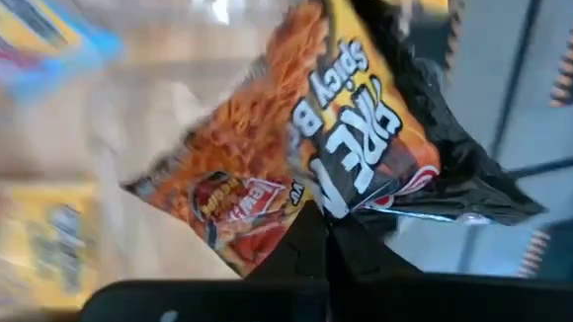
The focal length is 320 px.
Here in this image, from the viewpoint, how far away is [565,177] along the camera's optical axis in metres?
1.751

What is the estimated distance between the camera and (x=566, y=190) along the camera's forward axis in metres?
1.794

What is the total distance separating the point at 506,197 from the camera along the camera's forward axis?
11.5 centimetres

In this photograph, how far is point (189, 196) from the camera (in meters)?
0.133

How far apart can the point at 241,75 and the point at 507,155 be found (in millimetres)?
1669

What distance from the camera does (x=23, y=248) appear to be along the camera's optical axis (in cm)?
25.3

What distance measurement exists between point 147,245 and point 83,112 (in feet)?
0.476

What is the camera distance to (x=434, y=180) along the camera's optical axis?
0.354ft

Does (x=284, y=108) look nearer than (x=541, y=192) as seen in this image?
Yes

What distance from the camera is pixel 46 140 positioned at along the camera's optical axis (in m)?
0.262

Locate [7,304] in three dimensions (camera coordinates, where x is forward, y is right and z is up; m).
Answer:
(0.263, -0.233, -0.120)

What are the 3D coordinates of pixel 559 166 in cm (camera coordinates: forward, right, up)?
(170.0, 147.5, -2.9)

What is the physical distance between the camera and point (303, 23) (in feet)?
0.332

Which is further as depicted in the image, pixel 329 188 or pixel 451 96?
pixel 451 96

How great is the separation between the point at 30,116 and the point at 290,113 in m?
0.256

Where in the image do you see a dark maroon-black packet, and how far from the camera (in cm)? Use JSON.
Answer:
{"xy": [311, 159], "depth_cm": 9.6}

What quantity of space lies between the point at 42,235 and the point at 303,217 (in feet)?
0.878

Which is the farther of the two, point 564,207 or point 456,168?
point 564,207
